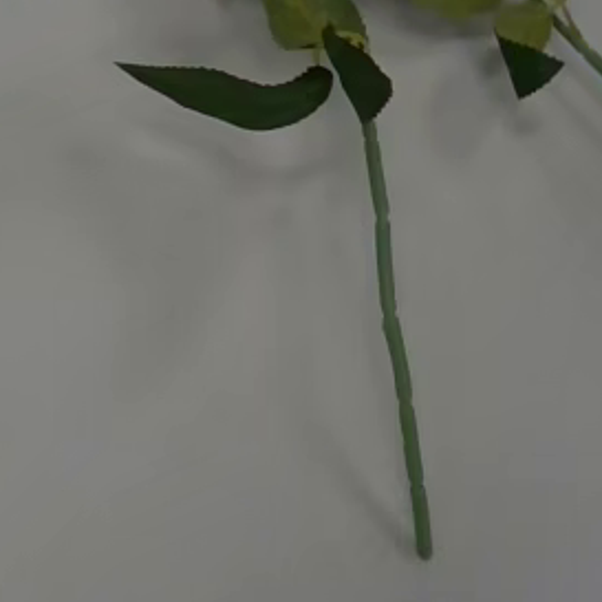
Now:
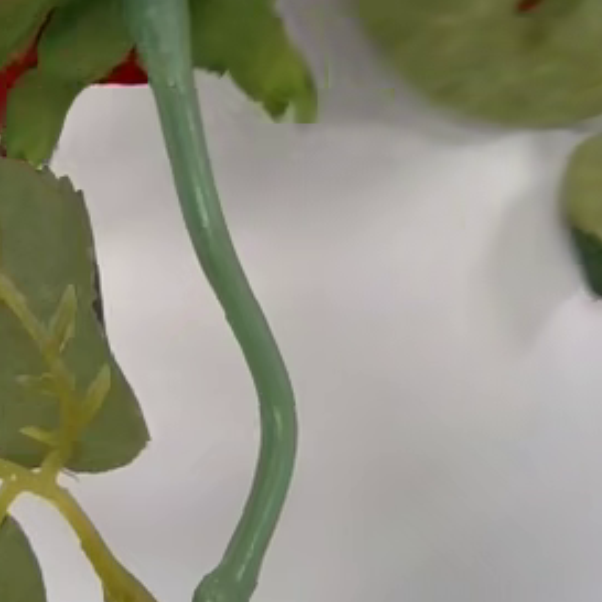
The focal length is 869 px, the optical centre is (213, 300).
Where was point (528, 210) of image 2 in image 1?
[465, 68]
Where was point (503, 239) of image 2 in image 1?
[455, 84]
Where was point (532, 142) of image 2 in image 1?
[459, 31]
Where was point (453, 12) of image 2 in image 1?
out of view
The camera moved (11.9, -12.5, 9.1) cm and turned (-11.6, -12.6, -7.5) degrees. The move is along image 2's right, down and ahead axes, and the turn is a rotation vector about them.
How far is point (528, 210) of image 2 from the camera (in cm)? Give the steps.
Same point in image 1: (465, 68)
Lens distortion: small
Corrected for the turn = (465, 68) rotated by (11.6, 12.6, 7.5) degrees = (770, -114)
Shift in y = -114 - 210 = -324 px
Pixels from centre = -114 - 300 = -414 px
Depth = (focal length * move down - pixels from centre * move ahead) / shift = (869 * (-12.5) - (-414) * 9.1) / (-324) = (-10862.5 - (-3767.4)) / (-324) = -7095.1 / (-324) = 21.9 cm
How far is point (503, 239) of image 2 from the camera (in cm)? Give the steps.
Same point in image 1: (455, 84)
Lens distortion: small
Corrected for the turn = (455, 84) rotated by (11.6, 12.6, 7.5) degrees = (752, -94)
Shift in y = -94 - 239 = -333 px
Pixels from centre = -94 - 300 = -394 px
Depth = (focal length * move down - pixels from centre * move ahead) / shift = (869 * (-12.5) - (-394) * 9.1) / (-333) = (-10862.5 - (-3585.4)) / (-333) = -7277.1 / (-333) = 21.9 cm
